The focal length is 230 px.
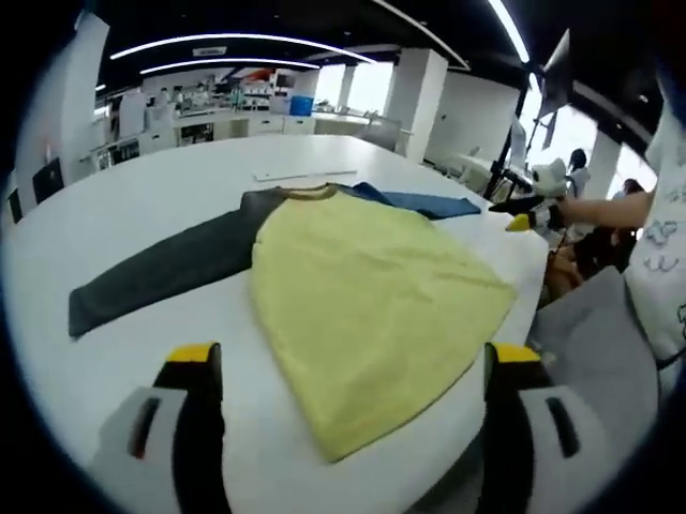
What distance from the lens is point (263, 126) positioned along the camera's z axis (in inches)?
78.42

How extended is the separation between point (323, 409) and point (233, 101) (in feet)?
21.01

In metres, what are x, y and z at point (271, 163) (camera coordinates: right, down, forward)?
(-0.235, -0.260, 0.603)

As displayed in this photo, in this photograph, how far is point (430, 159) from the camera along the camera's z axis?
4836mm

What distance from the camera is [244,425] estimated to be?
0.12 meters

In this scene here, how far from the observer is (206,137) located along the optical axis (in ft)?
11.50

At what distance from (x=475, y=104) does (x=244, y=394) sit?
18.299 feet

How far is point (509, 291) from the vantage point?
0.32m

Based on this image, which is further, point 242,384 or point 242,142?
point 242,142

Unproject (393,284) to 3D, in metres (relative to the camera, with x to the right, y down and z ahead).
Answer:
(0.055, 0.043, 0.286)

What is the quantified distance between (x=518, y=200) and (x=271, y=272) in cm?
46.0

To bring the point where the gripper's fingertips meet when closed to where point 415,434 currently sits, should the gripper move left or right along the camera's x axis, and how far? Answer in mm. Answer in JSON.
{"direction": "right", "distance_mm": 57}

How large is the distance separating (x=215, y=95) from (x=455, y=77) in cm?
578.6

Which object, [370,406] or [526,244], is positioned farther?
[526,244]

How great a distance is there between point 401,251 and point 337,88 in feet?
22.69

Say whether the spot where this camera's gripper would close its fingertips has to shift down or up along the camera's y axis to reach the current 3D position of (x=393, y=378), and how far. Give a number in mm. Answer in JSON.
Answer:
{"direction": "down", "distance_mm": 67}

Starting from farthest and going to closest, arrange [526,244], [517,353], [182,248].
1. [526,244]
2. [182,248]
3. [517,353]

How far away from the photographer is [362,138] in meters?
2.79

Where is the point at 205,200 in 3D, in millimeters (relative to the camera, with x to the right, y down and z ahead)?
(-292, -101, 375)

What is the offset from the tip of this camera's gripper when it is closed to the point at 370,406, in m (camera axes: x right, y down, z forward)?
(0.018, 0.080, 0.033)

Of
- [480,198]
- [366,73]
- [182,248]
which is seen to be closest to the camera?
[182,248]

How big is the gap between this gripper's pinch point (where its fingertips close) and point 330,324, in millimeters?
101

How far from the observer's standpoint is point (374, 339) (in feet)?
0.70

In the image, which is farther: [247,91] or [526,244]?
[247,91]

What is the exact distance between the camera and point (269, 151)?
714 mm

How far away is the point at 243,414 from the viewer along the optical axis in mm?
129

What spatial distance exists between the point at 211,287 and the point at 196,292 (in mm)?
20
